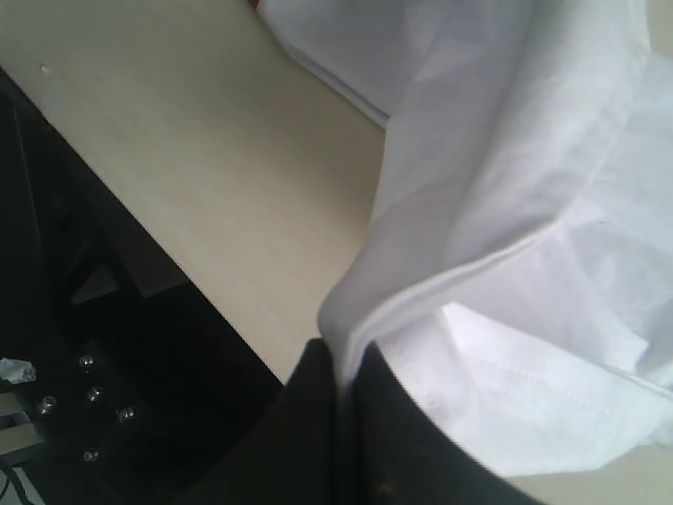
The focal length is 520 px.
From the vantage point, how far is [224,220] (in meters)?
0.396

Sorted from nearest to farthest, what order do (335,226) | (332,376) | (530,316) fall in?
(332,376) → (530,316) → (335,226)

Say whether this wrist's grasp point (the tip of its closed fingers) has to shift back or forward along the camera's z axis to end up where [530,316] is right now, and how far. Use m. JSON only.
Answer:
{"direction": "forward", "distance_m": 0.160}

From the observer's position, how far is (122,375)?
1.299 feet

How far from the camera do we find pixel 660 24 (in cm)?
32.8

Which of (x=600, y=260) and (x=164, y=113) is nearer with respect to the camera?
(x=600, y=260)

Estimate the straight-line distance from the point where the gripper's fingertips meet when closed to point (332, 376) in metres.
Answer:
0.023

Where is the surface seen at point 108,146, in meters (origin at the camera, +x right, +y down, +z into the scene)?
(-0.188, -0.071, 0.435)

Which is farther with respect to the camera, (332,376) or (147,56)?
(147,56)

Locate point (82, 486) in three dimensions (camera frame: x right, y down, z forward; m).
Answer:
(-0.187, 0.188, 0.387)

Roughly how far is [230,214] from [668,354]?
292mm

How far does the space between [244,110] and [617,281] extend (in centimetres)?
28.2

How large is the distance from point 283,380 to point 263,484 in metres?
0.309

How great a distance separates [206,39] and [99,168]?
0.139 m

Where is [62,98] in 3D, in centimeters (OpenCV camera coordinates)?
(-23.7, -11.7, 45.6)

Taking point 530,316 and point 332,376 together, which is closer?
point 332,376

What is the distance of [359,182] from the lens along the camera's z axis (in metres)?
0.366

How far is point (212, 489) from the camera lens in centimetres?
6.4

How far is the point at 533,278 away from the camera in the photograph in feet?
0.956

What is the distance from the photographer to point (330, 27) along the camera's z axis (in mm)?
384

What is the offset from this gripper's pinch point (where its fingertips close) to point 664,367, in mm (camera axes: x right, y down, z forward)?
(172, 37, 155)

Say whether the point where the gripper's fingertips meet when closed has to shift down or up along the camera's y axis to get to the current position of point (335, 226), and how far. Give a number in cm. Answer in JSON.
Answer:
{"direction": "up", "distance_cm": 3.8}

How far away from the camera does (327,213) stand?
1.213 feet

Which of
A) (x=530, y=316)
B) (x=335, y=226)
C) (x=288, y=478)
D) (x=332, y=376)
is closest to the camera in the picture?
(x=288, y=478)

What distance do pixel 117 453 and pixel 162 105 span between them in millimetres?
270

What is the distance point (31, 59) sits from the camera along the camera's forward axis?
0.472m

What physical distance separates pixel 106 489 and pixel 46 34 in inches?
15.27
